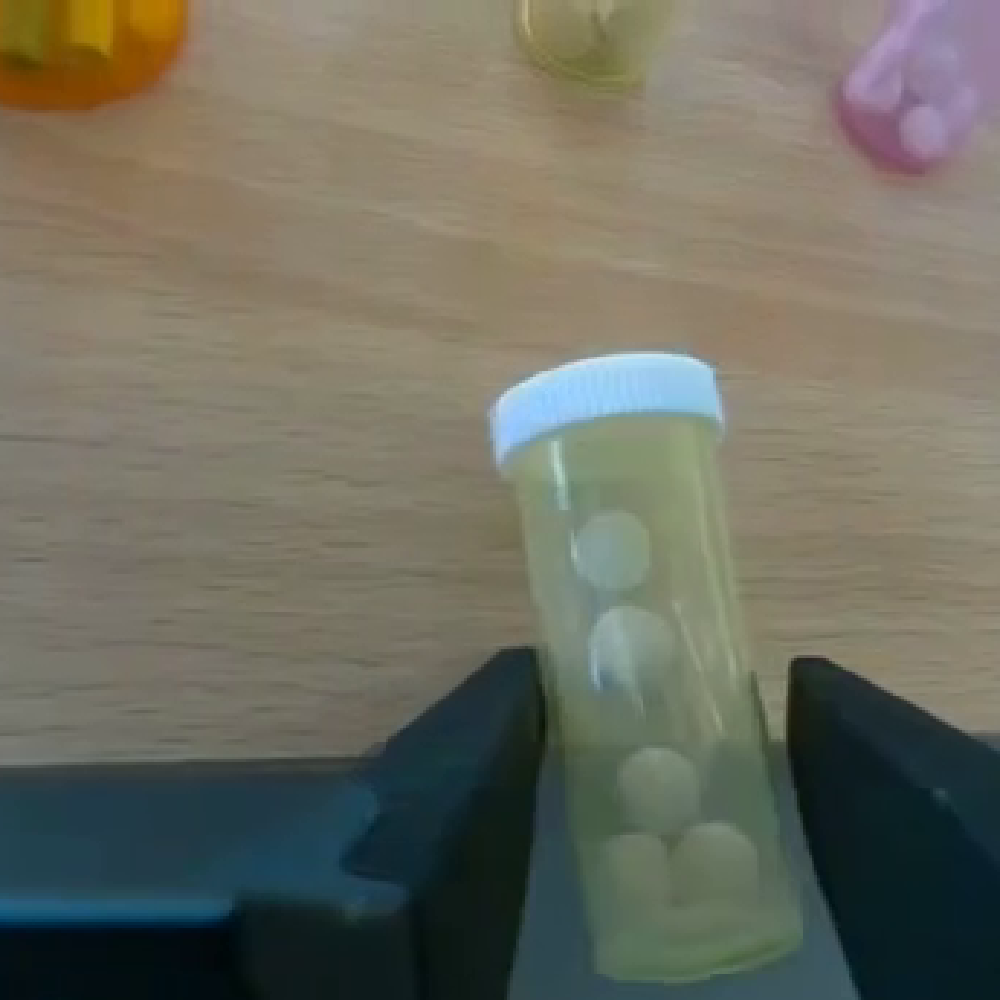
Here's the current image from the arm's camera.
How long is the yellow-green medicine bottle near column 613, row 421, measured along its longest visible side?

6.3 centimetres

